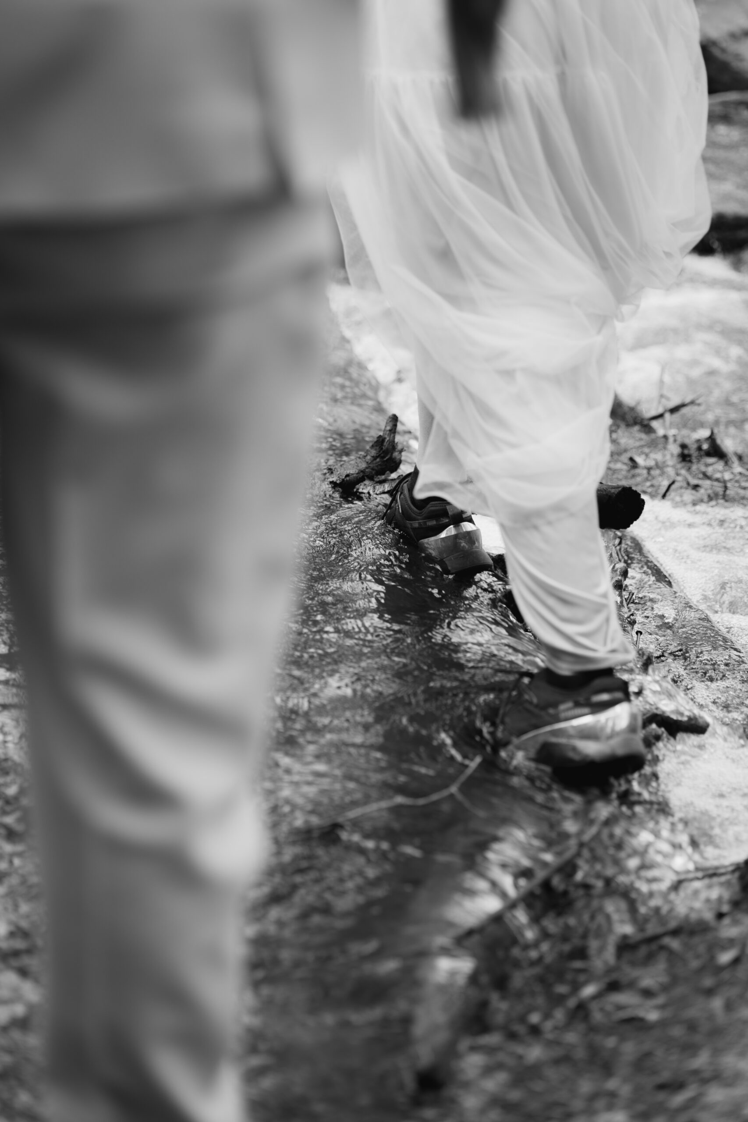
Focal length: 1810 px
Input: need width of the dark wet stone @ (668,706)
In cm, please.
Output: Close to 7.3 cm.
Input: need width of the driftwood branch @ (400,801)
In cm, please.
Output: Close to 1.6 cm.
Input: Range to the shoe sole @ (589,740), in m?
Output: That's 2.465 m.
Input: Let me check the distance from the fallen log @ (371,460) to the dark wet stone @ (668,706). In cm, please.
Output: 99.4 cm or so.
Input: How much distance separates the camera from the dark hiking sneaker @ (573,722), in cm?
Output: 249.9 cm from the camera.
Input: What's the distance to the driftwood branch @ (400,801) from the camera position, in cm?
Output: About 240.0 cm.
